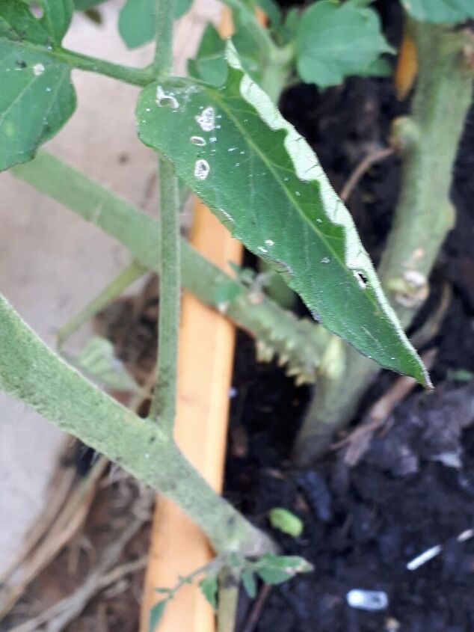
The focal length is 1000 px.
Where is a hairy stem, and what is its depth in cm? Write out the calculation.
Pixel: (410, 218)
Endpoints: (309, 463), (464, 35)
Apparent size = √((464 − 309)² + (463 − 35)²) = 455 px
True size ≈ 16.3 cm
Depth = focal length × true size ÷ apparent size = 1000 × 16.3 ÷ 455 = 35.8 cm
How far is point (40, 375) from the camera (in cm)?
25.4
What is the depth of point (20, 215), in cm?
45.0
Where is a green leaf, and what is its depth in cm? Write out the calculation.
Pixel: (274, 203)
Endpoints: (170, 80), (427, 382)
Apparent size = √((427 − 170)² + (382 − 80)²) = 397 px
True size ≈ 8.9 cm
Depth = focal length × true size ÷ apparent size = 1000 × 8.9 ÷ 397 = 22.4 cm
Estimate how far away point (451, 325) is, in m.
0.397
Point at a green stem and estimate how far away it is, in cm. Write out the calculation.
Pixel: (193, 264)
Endpoints: (31, 161), (318, 360)
Apparent size = √((318 − 31)² + (360 − 161)²) = 349 px
True size ≈ 12.7 cm
Depth = focal length × true size ÷ apparent size = 1000 × 12.7 ÷ 349 = 36.4 cm
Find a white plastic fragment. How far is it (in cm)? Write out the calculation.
Pixel: (436, 551)
Endpoints: (407, 568), (473, 530)
Apparent size = √((473 − 407)² + (568 − 530)²) = 76 px
True size ≈ 2.8 cm
Depth = focal length × true size ÷ apparent size = 1000 × 2.8 ÷ 76 = 36.8 cm
